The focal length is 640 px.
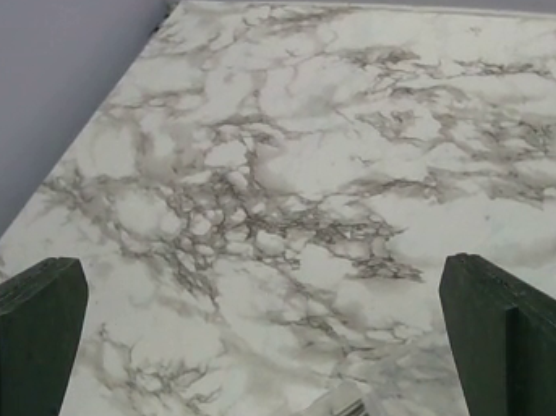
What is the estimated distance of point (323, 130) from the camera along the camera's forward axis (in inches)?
27.82

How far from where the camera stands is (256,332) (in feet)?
1.96

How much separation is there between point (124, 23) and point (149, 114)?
0.688 ft

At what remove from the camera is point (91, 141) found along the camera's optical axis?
0.87 meters

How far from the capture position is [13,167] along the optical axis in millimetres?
877

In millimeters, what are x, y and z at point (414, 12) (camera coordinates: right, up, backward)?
(164, 236, -755)

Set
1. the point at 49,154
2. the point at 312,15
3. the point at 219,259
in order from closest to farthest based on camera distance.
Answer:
the point at 219,259 < the point at 312,15 < the point at 49,154

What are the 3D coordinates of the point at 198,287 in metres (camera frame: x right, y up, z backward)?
(-0.081, -0.081, -0.657)

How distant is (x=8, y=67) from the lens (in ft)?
2.77

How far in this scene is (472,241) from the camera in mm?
559

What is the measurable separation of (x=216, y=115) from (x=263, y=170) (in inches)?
5.04

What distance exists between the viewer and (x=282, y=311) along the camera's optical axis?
23.59 inches

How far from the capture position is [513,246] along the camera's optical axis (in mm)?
541

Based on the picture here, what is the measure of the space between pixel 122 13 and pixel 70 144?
21.7cm

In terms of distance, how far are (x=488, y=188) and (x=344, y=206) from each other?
0.459 ft

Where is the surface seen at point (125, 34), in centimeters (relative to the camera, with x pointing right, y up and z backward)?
(-23.5, 26.8, -97.7)

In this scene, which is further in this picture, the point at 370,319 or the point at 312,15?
the point at 312,15

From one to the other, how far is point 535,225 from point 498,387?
46.8cm

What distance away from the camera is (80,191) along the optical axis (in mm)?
822

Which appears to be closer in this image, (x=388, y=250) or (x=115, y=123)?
(x=388, y=250)

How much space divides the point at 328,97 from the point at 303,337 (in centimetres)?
29.1

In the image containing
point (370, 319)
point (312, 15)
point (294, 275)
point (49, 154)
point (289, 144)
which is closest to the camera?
point (370, 319)
